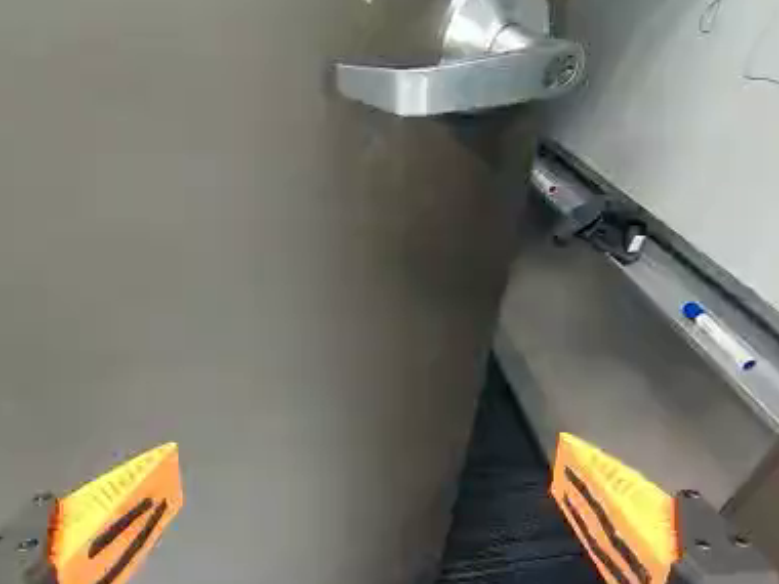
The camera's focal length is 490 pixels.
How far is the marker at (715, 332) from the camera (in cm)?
62.6
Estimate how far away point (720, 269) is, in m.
0.660
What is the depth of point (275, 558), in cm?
57.2
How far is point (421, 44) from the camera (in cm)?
28.7
